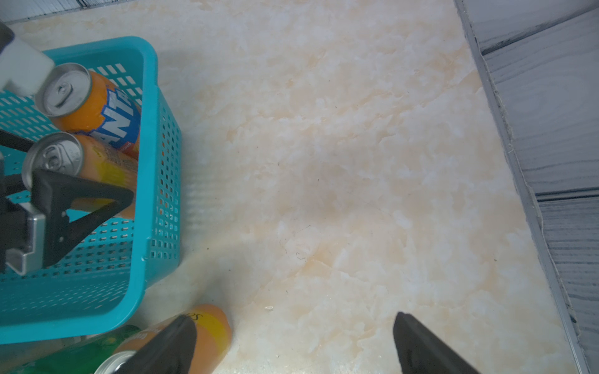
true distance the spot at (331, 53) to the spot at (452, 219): 10.7 inches
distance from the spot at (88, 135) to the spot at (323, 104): 10.5 inches
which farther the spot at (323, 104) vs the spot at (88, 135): The spot at (323, 104)
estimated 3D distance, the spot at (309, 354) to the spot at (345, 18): 17.3 inches
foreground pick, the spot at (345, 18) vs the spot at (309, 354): The spot at (309, 354)
